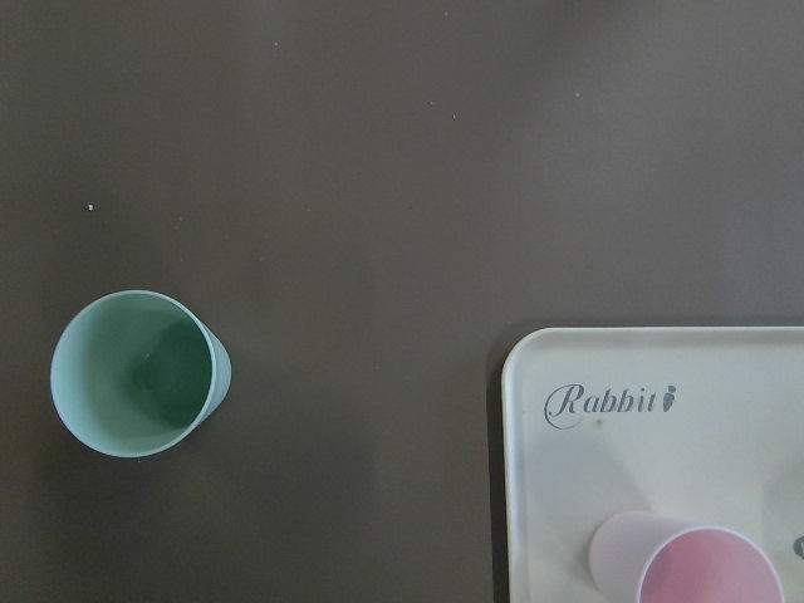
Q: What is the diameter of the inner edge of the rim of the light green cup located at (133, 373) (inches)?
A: 2.8
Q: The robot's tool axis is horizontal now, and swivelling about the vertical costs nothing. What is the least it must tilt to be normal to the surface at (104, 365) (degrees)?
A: 5
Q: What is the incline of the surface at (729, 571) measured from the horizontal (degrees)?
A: 80
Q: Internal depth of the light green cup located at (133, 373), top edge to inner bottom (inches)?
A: 3.2
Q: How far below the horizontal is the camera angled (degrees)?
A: 81
